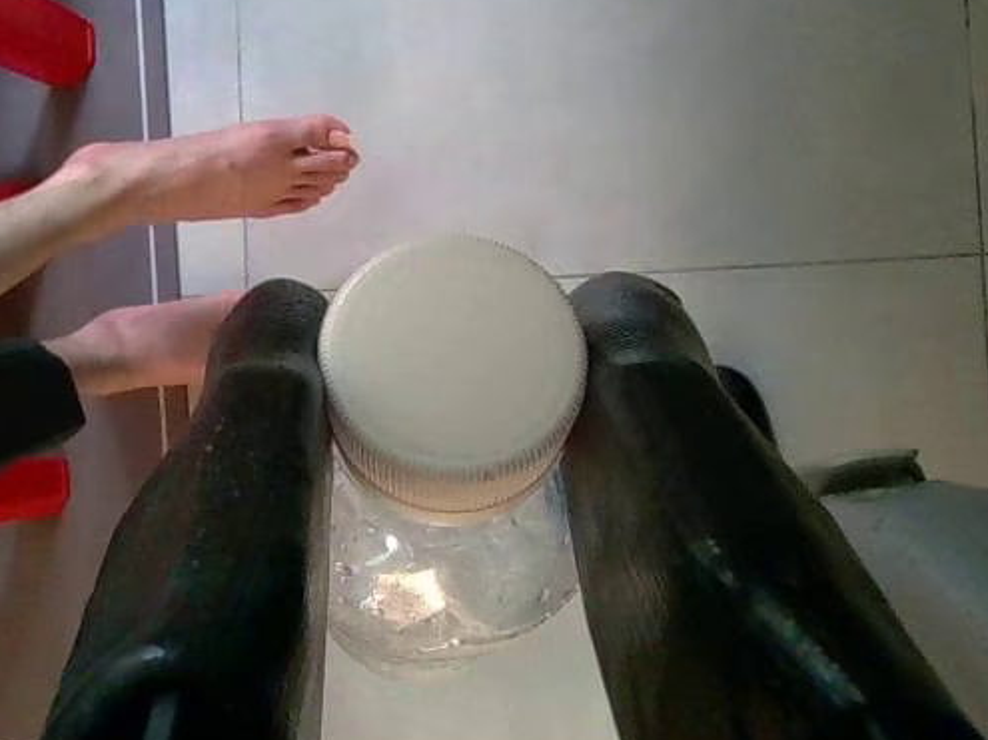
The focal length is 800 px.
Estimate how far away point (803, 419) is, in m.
0.601
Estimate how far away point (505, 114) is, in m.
0.676
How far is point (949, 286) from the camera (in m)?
0.573
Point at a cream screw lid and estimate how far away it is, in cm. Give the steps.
Position in the image: (450, 340)
Edge pixels: (432, 240), (482, 513)
Size in pixels = √((482 − 432)² + (513 − 240)²) = 278 px
Real size ≈ 3.0 cm
Depth = focal length × real size ÷ size in pixels = 800 × 3.0 ÷ 278 = 8.6 cm
